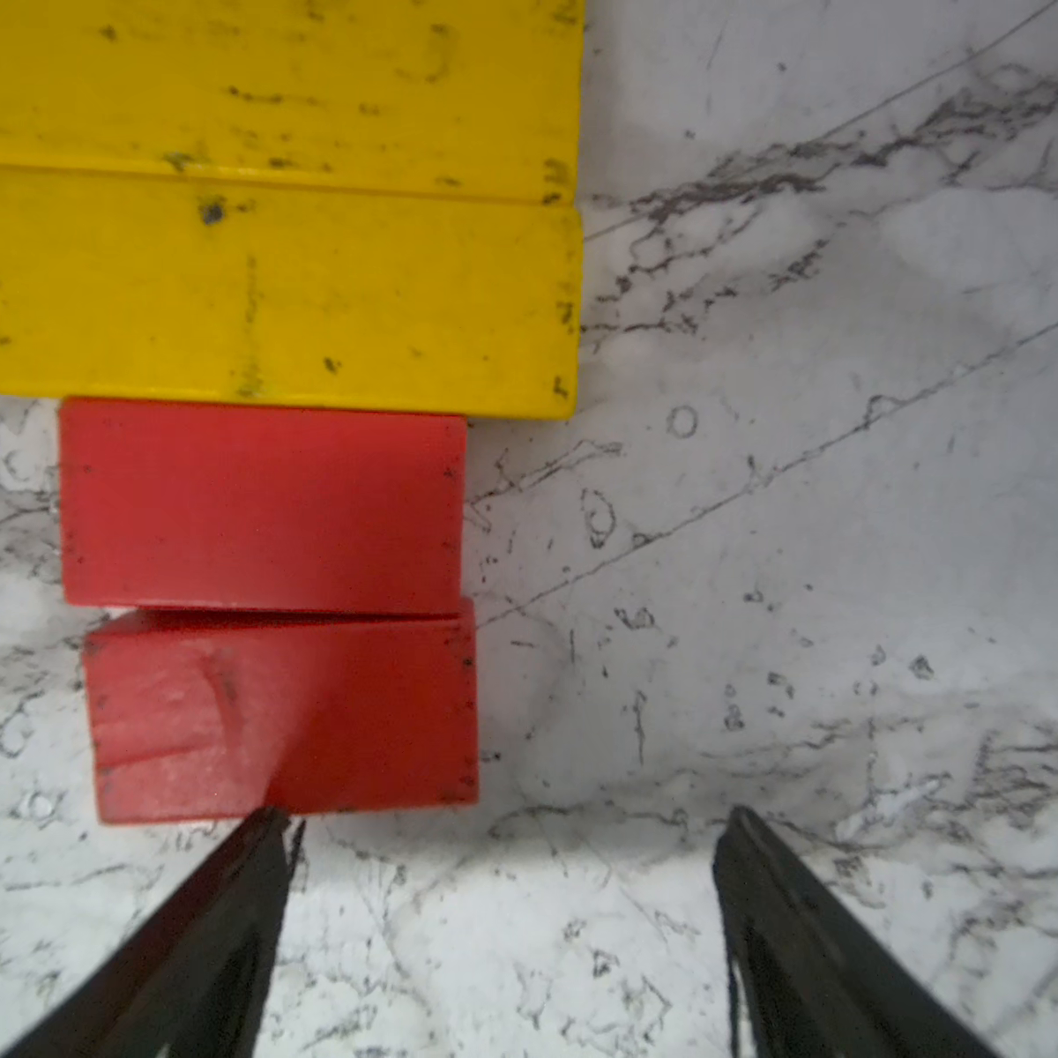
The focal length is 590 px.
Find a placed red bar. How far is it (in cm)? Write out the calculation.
Location: (219, 509)
Endpoints: (61, 501), (461, 514)
Apparent span = sqrt((461 - 61)^2 + (514 - 501)^2) = 400 px
True span: about 6.0 cm
Depth = focal length * true span / apparent span = 590 * 6.0 / 400 = 8.8 cm
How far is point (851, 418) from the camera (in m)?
0.111
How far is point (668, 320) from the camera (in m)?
0.107
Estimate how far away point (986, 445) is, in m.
0.113
